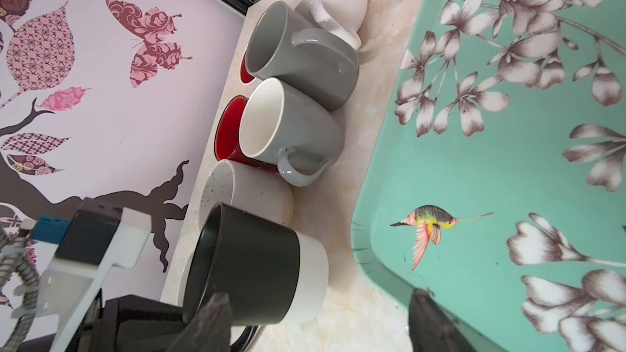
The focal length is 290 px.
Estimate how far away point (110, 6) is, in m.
0.598
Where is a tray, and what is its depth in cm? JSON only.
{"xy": [564, 120], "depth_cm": 19.4}
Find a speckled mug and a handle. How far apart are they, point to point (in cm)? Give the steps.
Speckled mug: at (255, 190), depth ≈ 33.5 cm
Handle: at (325, 19), depth ≈ 31.8 cm
Difference in the image plane ≈ 19.4 cm
Depth difference = 33.5 − 31.8 = 1.7 cm
Total distance = √(difference in the image plane² + depth difference²) = √(19.4² + 1.7²) = 19.5 cm
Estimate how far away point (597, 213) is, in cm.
17.1
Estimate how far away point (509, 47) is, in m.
0.233
